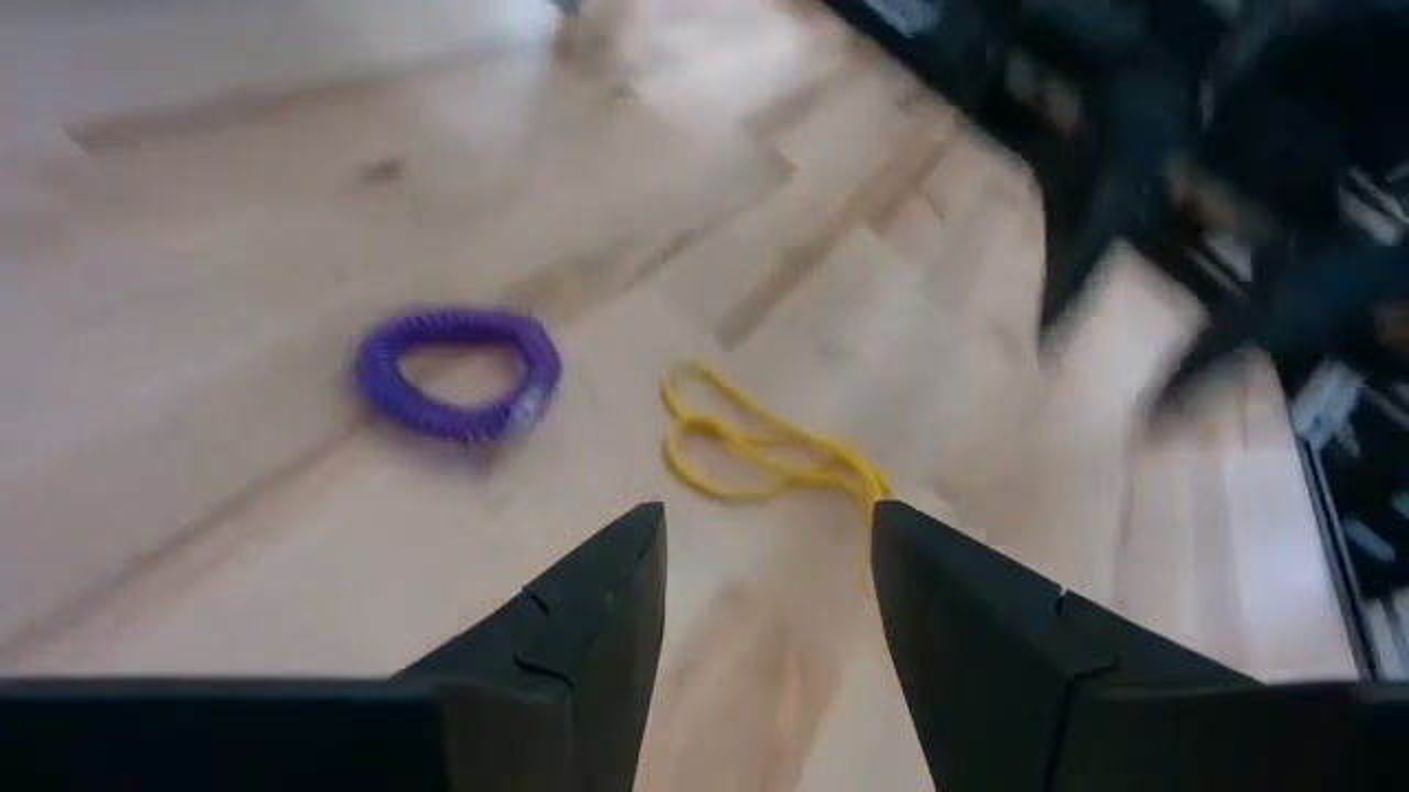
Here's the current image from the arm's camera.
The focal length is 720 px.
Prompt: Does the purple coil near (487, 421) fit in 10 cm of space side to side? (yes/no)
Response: Yes.

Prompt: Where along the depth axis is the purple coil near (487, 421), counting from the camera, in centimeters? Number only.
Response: 18.6

